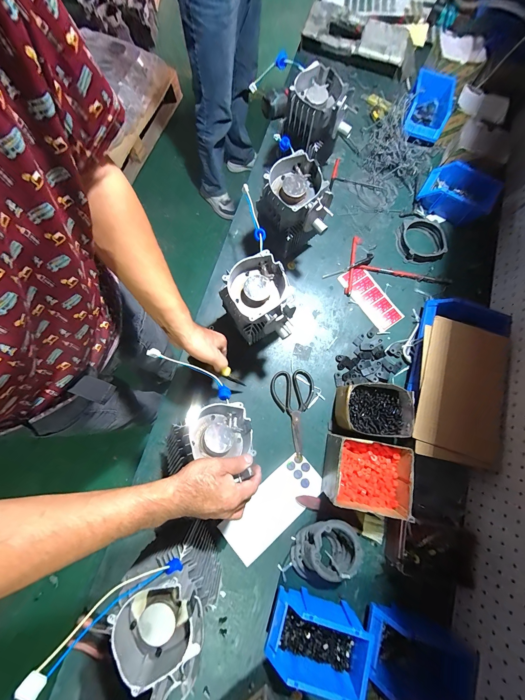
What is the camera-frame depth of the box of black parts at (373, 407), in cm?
59.2
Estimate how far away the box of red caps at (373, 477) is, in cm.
55.6
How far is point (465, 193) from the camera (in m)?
0.689
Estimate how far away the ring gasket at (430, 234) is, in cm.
72.7
